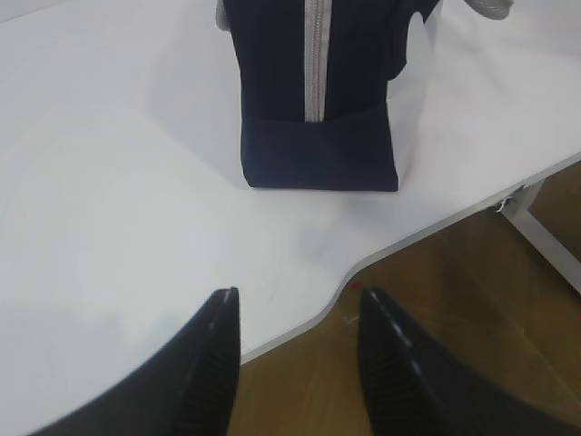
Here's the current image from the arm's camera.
**I need to know which is nearer the camera, point (78, 120) or point (558, 351).**
point (78, 120)

**Can you estimate how far the table leg seen at (535, 222) is from point (497, 69) (cm)?**
90.5 centimeters

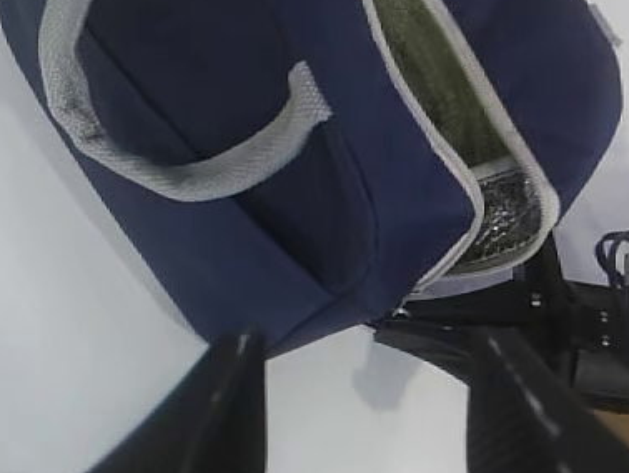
**I need to know which is nearer the camera, point (59, 468) or the lunch bag seen at (240, 0).**
the lunch bag seen at (240, 0)

**Can you estimate how far the lunch bag seen at (240, 0) is from point (39, 332) (cm)?**
20.9 centimeters

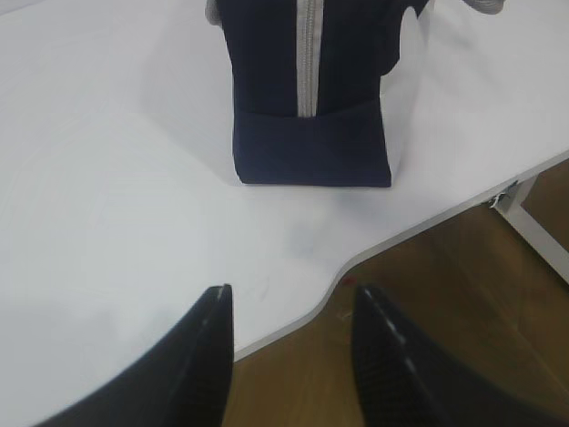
**I need to know which is nearer the camera, the metal table leg seen at (536, 234) or point (248, 278).**
point (248, 278)

**Can you estimate how far point (402, 276) is from the metal table leg seen at (536, 234) (cm)?**
36.9 centimeters

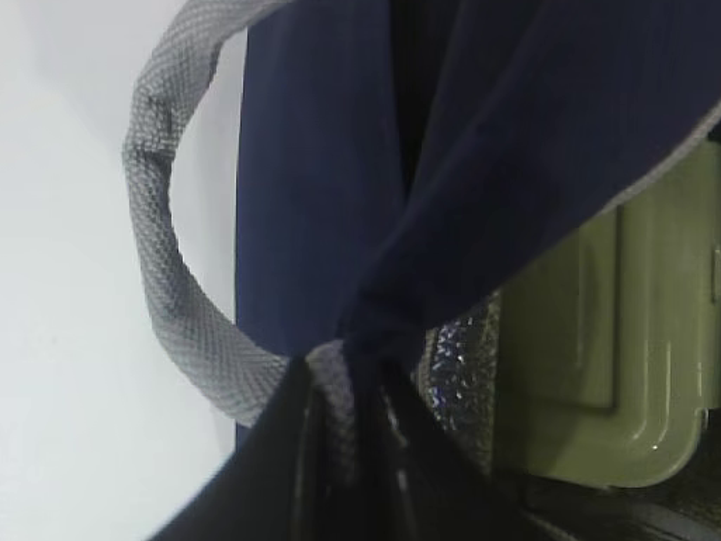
**I need to know which is nearer the camera, point (76, 179) or point (273, 522).**
point (273, 522)

**Can you estimate how far point (273, 522) is from point (264, 446) (cm)?**
1.6 centimeters

